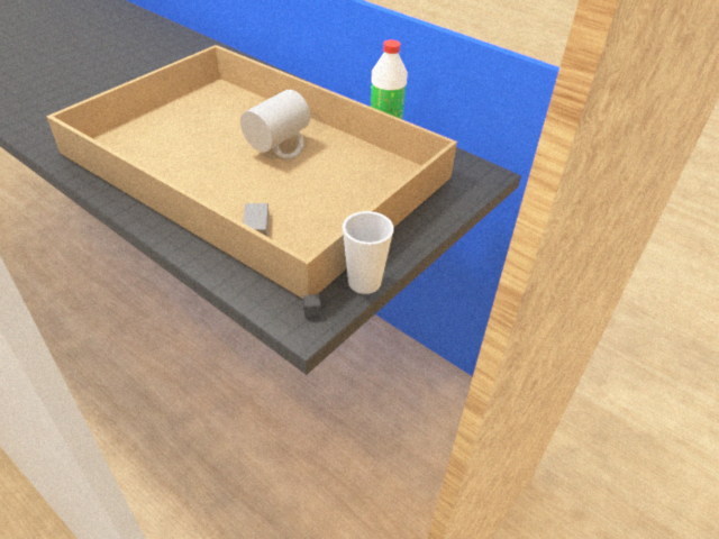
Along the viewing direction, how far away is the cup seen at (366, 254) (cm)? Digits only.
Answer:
80.2
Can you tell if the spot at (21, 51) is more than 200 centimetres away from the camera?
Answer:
no
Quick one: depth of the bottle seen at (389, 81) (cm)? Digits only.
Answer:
108.6
